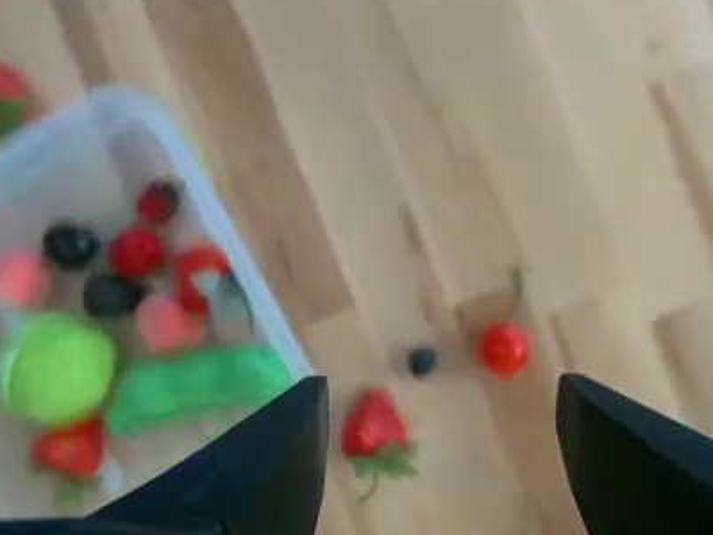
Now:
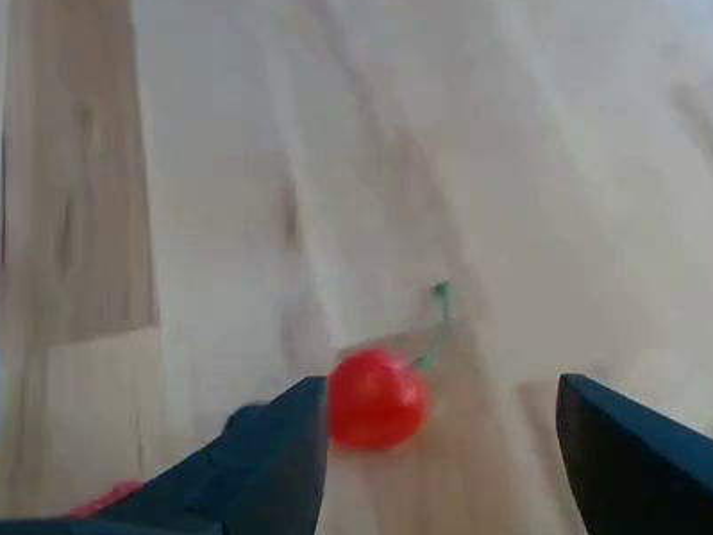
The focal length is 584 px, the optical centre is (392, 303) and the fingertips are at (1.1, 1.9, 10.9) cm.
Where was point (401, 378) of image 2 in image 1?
[515, 340]
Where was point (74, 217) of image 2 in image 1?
[285, 246]
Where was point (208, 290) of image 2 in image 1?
[375, 282]
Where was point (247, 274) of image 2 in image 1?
[393, 268]
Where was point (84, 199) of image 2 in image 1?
[286, 232]
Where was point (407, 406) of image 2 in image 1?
[518, 357]
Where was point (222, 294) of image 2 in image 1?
[383, 283]
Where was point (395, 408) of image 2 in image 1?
[513, 358]
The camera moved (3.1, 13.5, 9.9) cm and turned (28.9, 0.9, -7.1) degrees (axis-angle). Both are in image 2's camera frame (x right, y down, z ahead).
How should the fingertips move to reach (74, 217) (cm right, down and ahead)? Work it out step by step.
Same point in image 1: (285, 246)
Lens distortion: small
Corrected for the turn = (285, 246) rotated by (-28.9, -0.9, 7.1) degrees = (256, 539)
Parallax in y = 539 - 217 = 322 px
Pixels from centre = 539 - 303 = 236 px
Depth = (focal length * move down - pixels from centre * move ahead) / parallax = (584 * 13.5 - 236 * 9.9) / 322 = (7884 - 2336.4) / 322 = 5547.6 / 322 = 17.2 cm
Right of the camera: about -9.5 cm
Down from the camera: about -2.6 cm
From the fingertips = (right, down, depth) - fingertips = (-9.5, -2.6, 17.2) - (1.1, 1.9, 10.9) = (-10.6, -4.5, 6.3) cm
Is that point where the fingertips would close? no
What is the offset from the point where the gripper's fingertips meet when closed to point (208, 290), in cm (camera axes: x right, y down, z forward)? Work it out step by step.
Same point in image 1: (375, 282)
Lens distortion: small
Corrected for the turn = (375, 282) rotated by (-28.9, -0.9, 7.1) degrees = (346, 595)
Parallax in y = 595 - 290 = 305 px
Pixels from centre = 595 - 303 = 292 px
Depth = (focal length * move down - pixels from centre * move ahead) / parallax = (584 * 13.5 - 292 * 9.9) / 305 = (7884 - 2890.8) / 305 = 4993.2 / 305 = 16.4 cm
Right of the camera = (x - centre x) * depth / focal length = (208 - 392) * 16.4 / 584 = -5.2 cm
Down from the camera = (y - centre y) * depth / focal length = (290 - 303) * 16.4 / 584 = -0.4 cm
From the fingertips = (right, down, depth) - fingertips = (-5.2, -0.4, 16.4) - (1.1, 1.9, 10.9) = (-6.3, -2.3, 5.5) cm
Is that point where the fingertips would close? no
